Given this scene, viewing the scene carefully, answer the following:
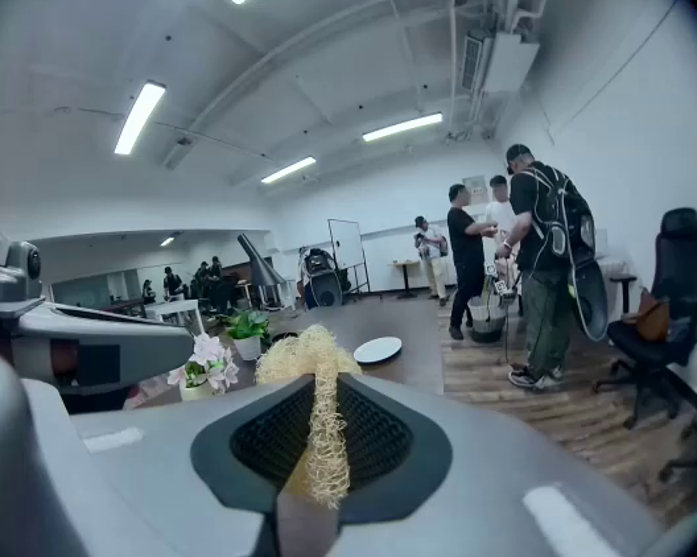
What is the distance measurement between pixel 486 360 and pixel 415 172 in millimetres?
3488

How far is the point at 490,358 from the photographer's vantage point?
1.522 m

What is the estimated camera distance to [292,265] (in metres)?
4.899

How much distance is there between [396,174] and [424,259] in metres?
1.797

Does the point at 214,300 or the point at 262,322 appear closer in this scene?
the point at 262,322

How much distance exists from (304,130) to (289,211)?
2100 millimetres

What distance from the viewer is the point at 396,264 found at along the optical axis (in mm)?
3839

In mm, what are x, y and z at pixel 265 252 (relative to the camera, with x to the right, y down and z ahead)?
(-2206, -700, 5069)

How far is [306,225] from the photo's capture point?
15.127 feet

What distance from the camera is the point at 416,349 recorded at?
59.3 centimetres

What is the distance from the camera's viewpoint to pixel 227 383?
0.388 m

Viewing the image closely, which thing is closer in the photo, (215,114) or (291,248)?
(215,114)

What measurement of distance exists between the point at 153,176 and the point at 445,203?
5.414 metres

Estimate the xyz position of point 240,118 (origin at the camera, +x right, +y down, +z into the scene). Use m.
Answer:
(-1.537, -2.401, 2.246)

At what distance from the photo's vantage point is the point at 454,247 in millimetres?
1946

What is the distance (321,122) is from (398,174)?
1.762 m

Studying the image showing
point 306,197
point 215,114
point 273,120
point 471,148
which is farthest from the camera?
point 306,197

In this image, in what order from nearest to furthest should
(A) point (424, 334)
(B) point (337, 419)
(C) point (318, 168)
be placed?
(B) point (337, 419) → (A) point (424, 334) → (C) point (318, 168)

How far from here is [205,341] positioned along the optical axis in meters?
0.410

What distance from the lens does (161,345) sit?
0.075m

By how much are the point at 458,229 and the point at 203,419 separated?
219.2 centimetres

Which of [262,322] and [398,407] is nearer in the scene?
[398,407]

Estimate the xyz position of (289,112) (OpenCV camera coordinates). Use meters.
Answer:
(-0.837, -2.527, 2.449)
